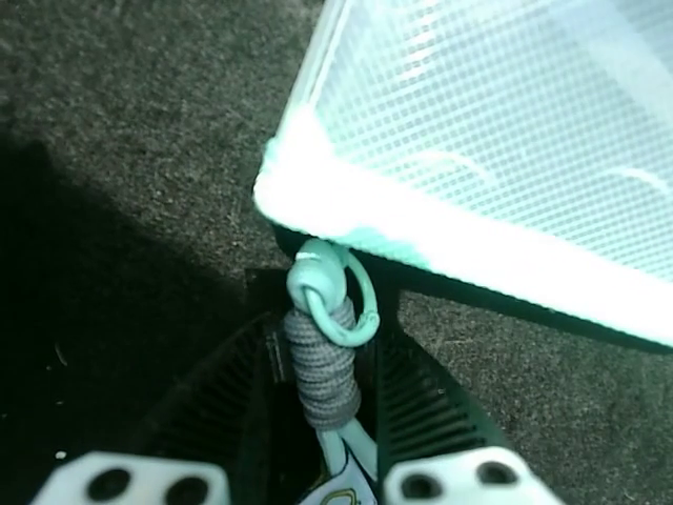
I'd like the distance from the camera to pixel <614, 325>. ~125 mm
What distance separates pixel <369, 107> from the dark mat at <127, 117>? ~55 mm
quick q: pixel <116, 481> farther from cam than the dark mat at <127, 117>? No
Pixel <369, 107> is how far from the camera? ~108 mm
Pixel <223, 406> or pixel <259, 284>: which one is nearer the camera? Pixel <223, 406>
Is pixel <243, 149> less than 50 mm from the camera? No
